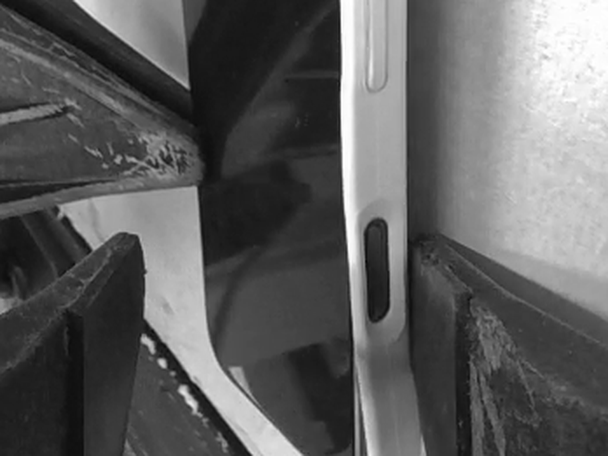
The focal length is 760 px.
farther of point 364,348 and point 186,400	point 186,400
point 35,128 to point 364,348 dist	3.7 in
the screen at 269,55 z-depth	5.9 in
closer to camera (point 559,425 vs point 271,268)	point 559,425
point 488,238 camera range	5.4 in
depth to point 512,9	4.8 in
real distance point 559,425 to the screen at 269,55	4.0 in
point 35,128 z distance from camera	6.9 in
